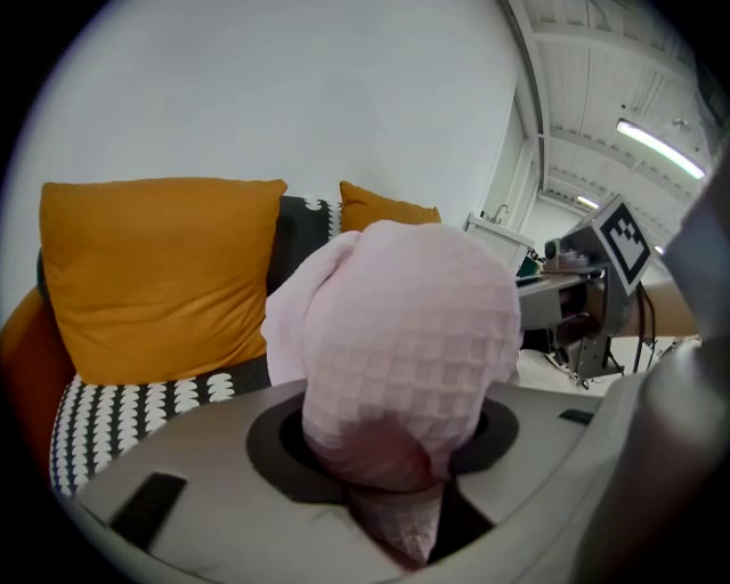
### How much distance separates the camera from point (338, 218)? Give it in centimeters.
49.5

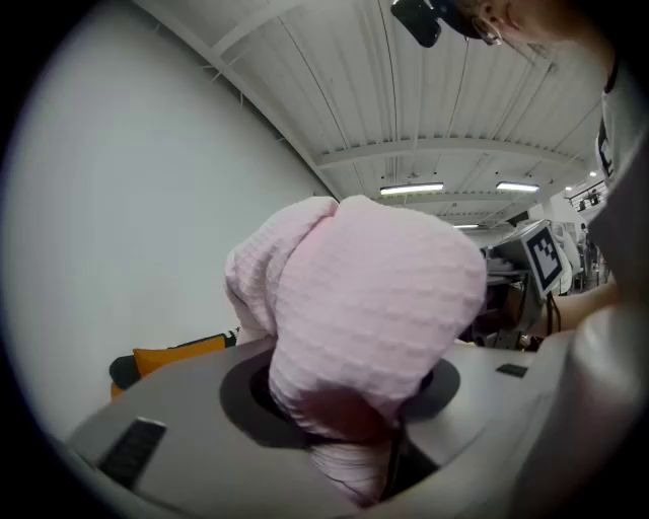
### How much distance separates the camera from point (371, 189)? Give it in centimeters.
308.8

